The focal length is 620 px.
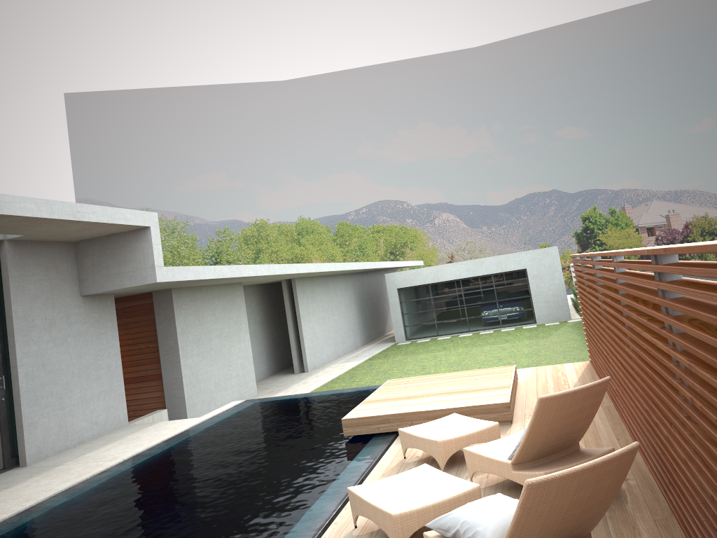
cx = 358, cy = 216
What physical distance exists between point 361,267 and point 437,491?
1765 cm

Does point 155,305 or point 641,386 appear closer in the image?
point 641,386

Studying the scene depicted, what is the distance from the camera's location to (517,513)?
2.81 m

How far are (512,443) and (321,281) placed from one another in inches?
672

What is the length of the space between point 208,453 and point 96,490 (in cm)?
137

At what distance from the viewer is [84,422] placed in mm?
9988

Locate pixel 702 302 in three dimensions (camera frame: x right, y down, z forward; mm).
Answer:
(1480, 369, 2662)

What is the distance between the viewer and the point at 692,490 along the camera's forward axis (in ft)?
10.7

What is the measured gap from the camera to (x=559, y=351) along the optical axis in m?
15.7

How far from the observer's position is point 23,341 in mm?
9119

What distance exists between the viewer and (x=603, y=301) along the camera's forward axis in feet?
21.2

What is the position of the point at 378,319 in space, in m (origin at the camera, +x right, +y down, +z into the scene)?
(0.93, 4.75, 28.80)

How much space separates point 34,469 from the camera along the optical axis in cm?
851

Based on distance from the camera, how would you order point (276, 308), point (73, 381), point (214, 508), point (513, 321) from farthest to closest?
point (513, 321) > point (276, 308) > point (73, 381) > point (214, 508)

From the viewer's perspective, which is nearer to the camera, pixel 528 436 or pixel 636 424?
pixel 528 436

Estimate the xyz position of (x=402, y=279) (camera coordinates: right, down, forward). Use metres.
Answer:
(1.79, 2.50, 24.91)

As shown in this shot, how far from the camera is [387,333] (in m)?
29.6

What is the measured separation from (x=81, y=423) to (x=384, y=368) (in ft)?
30.5

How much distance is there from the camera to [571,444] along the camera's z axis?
16.1 ft

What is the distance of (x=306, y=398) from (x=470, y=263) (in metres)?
14.5

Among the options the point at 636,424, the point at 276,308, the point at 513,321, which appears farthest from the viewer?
the point at 513,321

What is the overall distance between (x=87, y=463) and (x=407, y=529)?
603cm

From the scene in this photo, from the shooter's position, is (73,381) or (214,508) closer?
(214,508)
